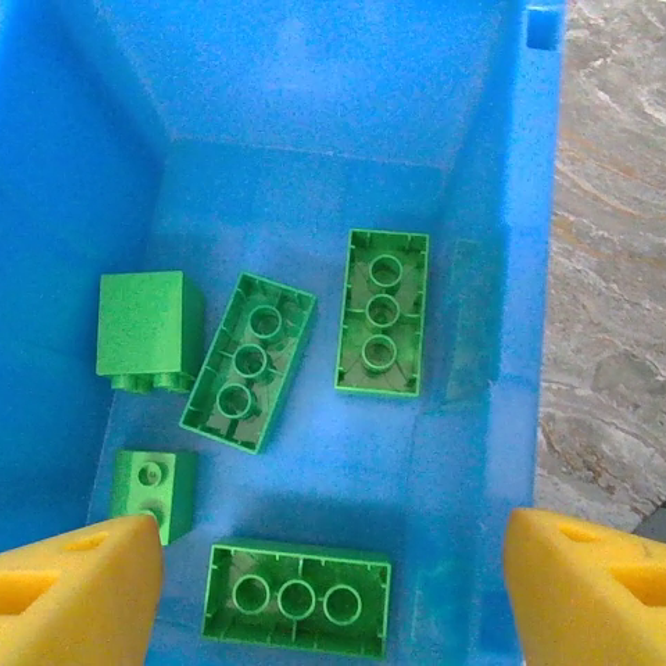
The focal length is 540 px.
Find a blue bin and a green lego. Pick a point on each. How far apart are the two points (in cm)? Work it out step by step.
Blue bin: at (71, 142), depth: about 17.3 cm
Green lego: at (280, 595), depth: about 18.3 cm
Gap across the image: about 16.5 cm
Depth gap = 18.3 - 17.3 = 1.0 cm
Distance = sqrt(gap across the image^2 + depth gap^2) = sqrt(16.5^2 + 1.0^2) = 16.5 cm
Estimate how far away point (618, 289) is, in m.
0.233
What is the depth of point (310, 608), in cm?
18.1
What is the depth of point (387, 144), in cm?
23.0
